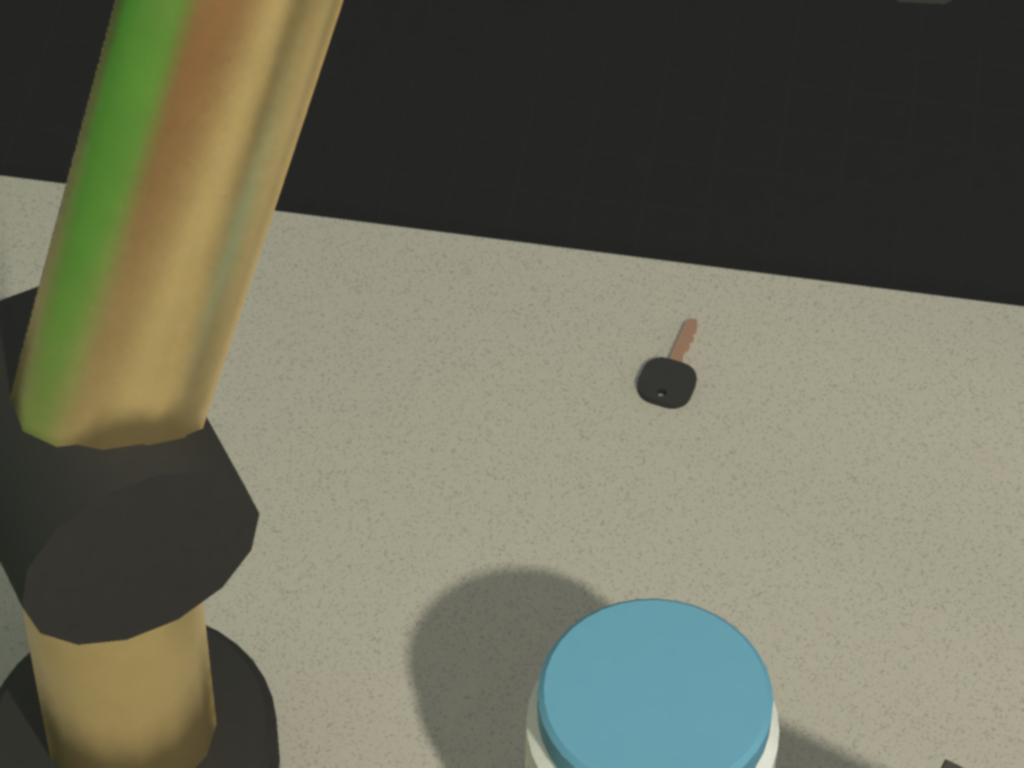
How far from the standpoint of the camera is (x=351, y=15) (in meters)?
2.443

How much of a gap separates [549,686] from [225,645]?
0.563ft

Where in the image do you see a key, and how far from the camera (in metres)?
[670, 374], 1.290 metres

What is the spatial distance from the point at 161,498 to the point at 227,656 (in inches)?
7.81

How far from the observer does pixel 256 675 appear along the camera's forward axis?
115.7cm

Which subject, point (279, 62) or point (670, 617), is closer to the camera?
point (279, 62)

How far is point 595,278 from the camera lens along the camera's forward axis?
1327 millimetres

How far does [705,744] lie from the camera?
1.028 m

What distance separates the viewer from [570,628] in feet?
3.469

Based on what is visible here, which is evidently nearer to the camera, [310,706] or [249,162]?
[249,162]

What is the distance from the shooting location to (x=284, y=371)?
1.292m

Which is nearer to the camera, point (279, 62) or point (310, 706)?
point (279, 62)

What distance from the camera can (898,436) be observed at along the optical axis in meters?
1.275

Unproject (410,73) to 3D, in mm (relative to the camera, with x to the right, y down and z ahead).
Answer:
(-78, -240, 2404)

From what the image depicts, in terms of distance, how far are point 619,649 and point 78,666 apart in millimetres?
184

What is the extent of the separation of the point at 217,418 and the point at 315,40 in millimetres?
418

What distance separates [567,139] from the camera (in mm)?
2363

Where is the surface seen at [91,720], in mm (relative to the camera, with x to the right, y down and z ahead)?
(-146, 117, 1083)
